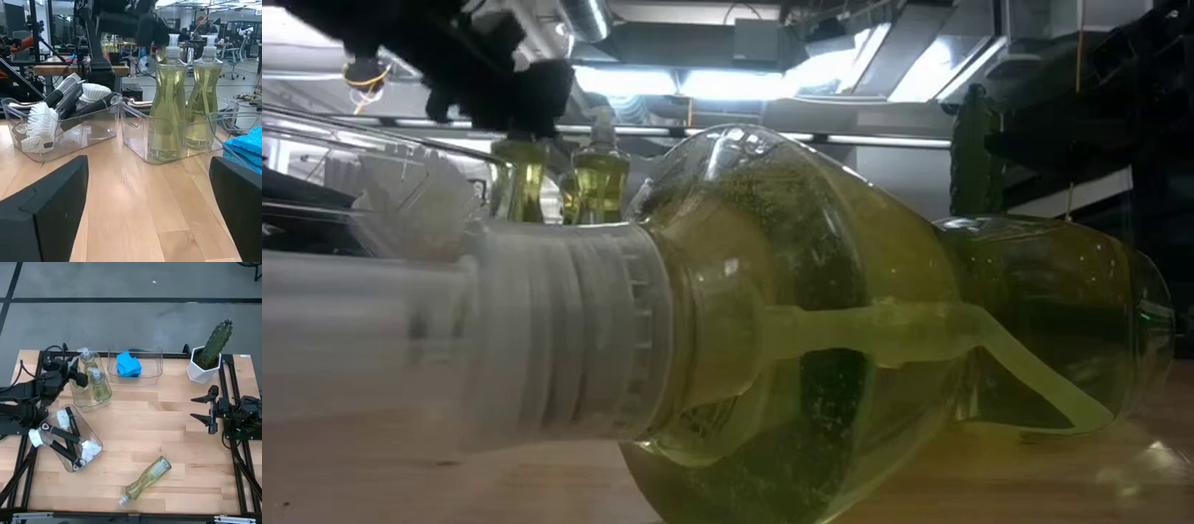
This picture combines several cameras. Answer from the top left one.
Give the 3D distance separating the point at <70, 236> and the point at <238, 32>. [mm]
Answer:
4893 millimeters
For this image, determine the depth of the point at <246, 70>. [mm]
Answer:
4259 millimeters
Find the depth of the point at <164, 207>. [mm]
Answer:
381 millimeters
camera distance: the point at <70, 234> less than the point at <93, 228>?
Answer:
yes
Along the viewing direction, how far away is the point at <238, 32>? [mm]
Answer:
4207 millimeters
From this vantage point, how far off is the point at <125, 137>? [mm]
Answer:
585 millimeters
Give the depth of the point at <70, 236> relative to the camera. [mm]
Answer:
83 millimeters
